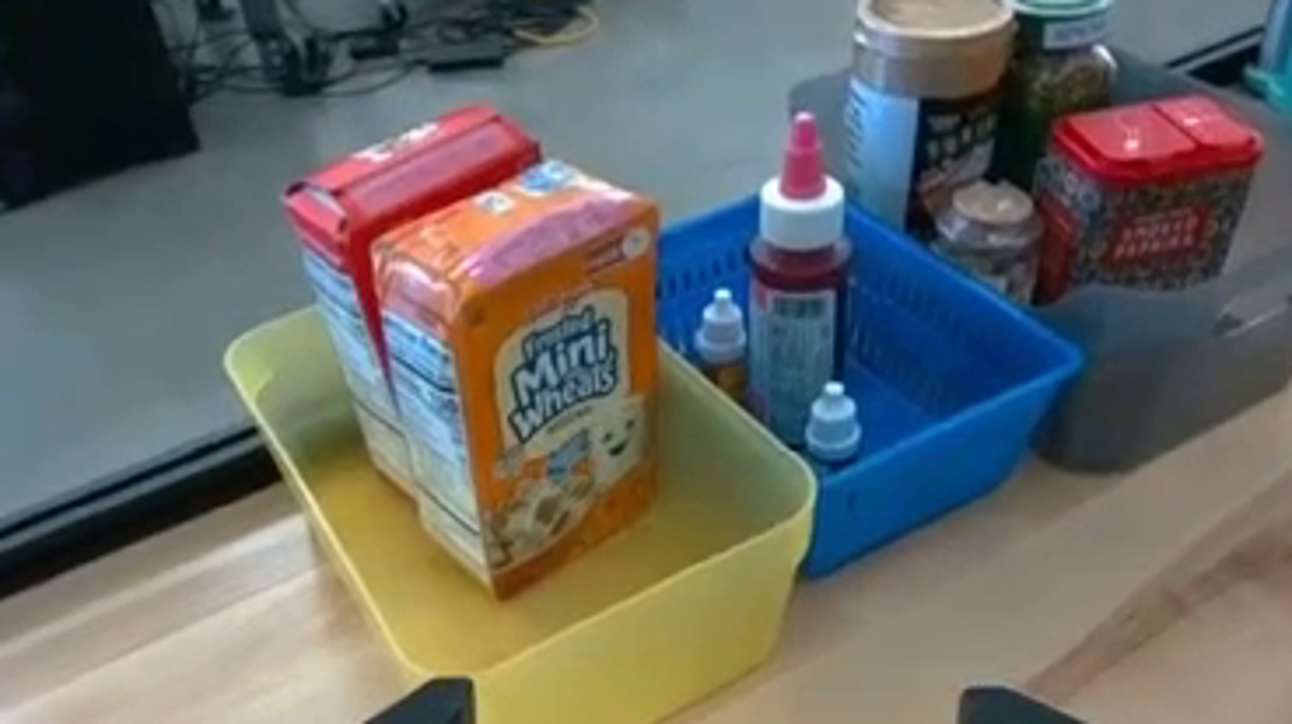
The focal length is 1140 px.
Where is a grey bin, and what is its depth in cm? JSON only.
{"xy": [1202, 348], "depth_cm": 36.7}
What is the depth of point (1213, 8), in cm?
260.7
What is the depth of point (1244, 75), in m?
0.595
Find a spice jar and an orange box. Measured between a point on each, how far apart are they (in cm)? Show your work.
Spice jar: at (1062, 78), depth ≈ 43.5 cm
Orange box: at (516, 274), depth ≈ 30.5 cm
Offset in the image plane ≈ 22.5 cm
Depth offset = 43.5 - 30.5 = 13.0 cm
Straight-line distance = sqrt(offset in the image plane^2 + depth offset^2) = sqrt(22.5^2 + 13.0^2) = 26.0 cm
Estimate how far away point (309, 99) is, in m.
2.691
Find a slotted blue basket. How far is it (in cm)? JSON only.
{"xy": [961, 368], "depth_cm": 40.6}
